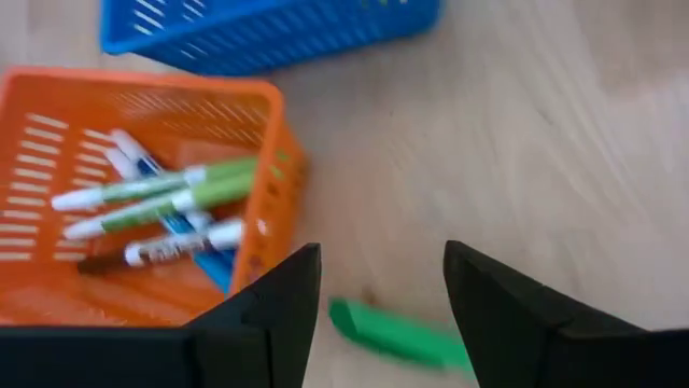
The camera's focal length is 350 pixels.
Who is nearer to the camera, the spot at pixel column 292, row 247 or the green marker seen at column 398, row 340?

green marker seen at column 398, row 340

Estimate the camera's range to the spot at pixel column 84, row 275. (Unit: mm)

197

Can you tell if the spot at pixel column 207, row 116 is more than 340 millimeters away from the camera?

No

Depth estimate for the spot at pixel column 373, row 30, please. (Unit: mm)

160

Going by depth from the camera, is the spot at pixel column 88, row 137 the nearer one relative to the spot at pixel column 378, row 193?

No

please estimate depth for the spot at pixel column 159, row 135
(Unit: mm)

199

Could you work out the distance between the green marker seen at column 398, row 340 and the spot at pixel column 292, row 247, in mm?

68

